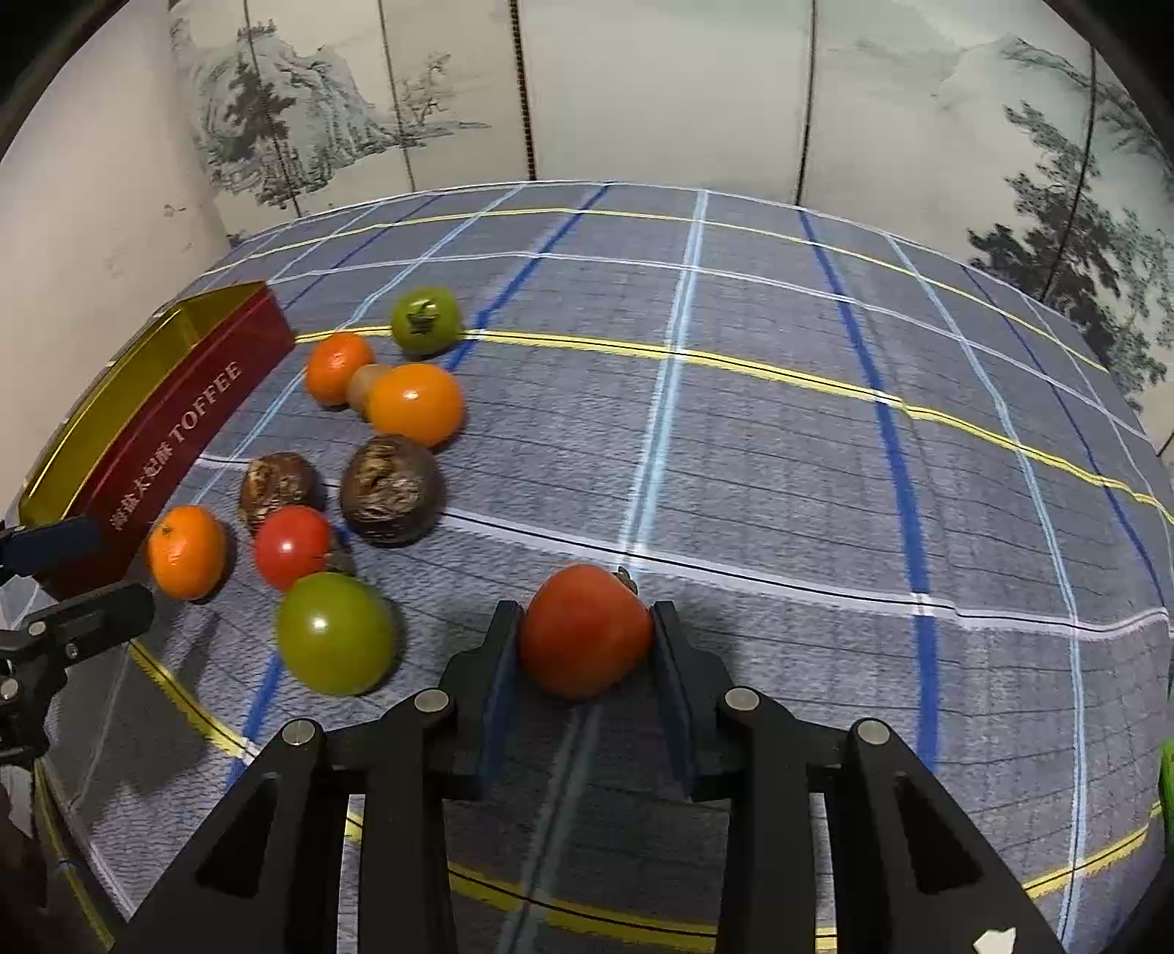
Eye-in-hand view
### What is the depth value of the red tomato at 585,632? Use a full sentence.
The distance between the camera and the red tomato at 585,632 comes out to 9.9cm.

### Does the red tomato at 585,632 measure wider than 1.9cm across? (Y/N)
Y

